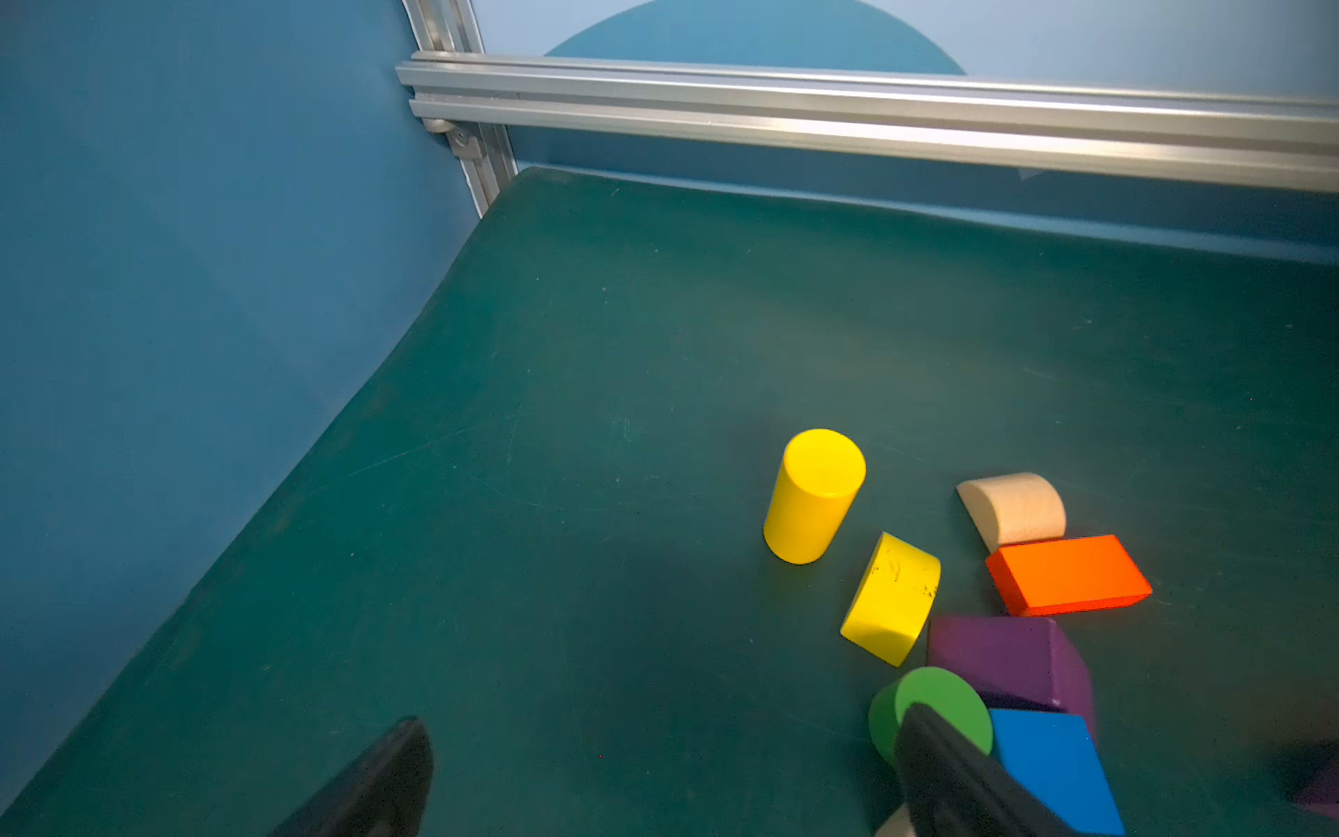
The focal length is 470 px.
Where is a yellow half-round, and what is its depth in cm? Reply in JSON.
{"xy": [895, 597], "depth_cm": 18.8}
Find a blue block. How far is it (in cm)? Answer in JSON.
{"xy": [1043, 754], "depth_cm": 14.5}
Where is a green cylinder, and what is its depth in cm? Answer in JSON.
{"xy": [948, 692], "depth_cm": 15.5}
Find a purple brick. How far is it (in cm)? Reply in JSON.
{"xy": [1007, 659], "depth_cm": 16.8}
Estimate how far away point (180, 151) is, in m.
0.230
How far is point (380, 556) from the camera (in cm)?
22.9
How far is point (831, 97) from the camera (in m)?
0.279
